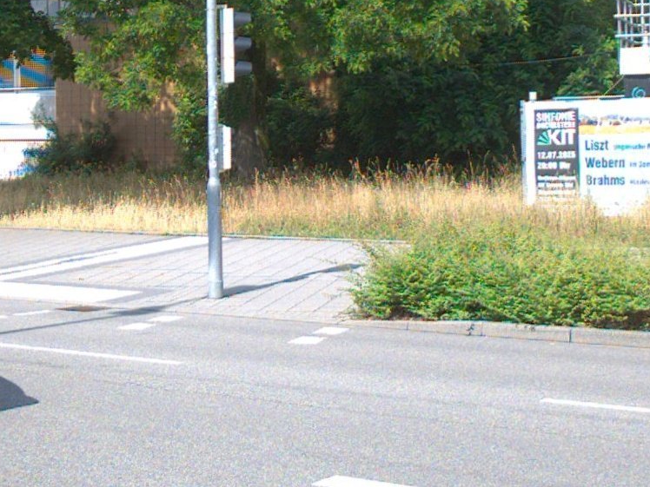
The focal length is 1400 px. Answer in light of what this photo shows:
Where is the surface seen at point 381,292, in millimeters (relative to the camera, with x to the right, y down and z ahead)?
(551, 465, 13974)

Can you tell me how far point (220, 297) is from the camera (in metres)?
15.9

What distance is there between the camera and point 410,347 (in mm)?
12140

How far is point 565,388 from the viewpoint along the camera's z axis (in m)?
10.1

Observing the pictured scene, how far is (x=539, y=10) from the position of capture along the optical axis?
3072 centimetres

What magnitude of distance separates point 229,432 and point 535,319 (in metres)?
5.68

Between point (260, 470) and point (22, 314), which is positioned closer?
point (260, 470)

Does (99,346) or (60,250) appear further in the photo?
(60,250)

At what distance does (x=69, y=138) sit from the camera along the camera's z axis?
40.7 m

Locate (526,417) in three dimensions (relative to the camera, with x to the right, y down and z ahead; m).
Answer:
(1.24, 1.02, 8.95)

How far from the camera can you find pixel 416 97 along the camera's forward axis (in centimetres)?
3199

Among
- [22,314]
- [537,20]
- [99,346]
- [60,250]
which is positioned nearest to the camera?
[99,346]

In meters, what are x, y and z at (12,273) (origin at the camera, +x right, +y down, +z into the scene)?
(-4.22, 0.39, 18.72)

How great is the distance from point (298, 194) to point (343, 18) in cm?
338

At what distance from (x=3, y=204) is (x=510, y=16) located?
10420 millimetres

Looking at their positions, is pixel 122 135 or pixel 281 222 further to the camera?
pixel 122 135

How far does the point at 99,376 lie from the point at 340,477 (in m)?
3.90

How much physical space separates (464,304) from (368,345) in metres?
1.80

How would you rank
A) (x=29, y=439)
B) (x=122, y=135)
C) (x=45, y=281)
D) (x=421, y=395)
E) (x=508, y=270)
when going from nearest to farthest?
(x=29, y=439)
(x=421, y=395)
(x=508, y=270)
(x=45, y=281)
(x=122, y=135)

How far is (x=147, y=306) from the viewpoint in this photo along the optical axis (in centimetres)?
1530

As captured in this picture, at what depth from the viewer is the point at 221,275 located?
17.6 meters

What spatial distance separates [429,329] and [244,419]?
5.11 metres

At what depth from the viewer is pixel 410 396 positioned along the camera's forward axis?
31.7 ft
